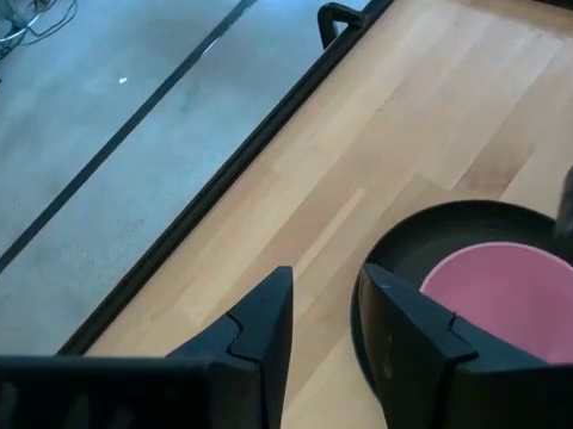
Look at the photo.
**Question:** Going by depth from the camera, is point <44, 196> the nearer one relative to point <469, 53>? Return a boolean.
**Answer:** false

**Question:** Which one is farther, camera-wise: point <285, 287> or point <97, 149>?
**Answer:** Point <97, 149> is more distant.

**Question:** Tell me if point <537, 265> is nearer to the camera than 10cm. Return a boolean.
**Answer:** false

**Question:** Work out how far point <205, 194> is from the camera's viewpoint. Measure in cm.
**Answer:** Point <205, 194> sits about 51.9cm away.

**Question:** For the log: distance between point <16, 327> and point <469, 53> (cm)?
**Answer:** Straight line: 172.8cm.

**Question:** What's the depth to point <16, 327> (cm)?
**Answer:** Roughly 146.4cm.

